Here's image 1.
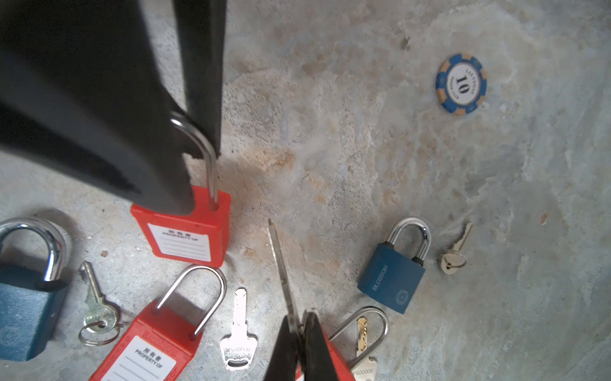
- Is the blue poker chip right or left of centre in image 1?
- right
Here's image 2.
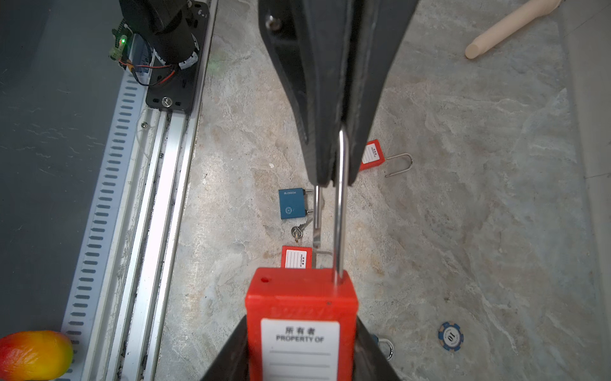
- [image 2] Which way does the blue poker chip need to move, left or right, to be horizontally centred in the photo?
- left
